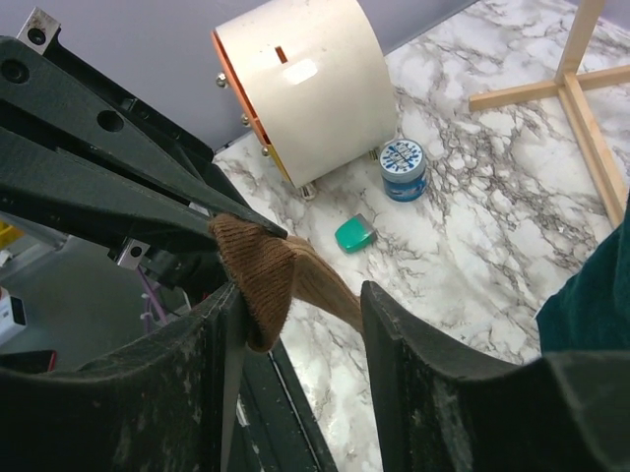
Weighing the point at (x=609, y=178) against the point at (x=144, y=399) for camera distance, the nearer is the point at (x=144, y=399).
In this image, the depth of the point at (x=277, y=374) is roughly 52.2cm.
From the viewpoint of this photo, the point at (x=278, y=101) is 44.8cm away.
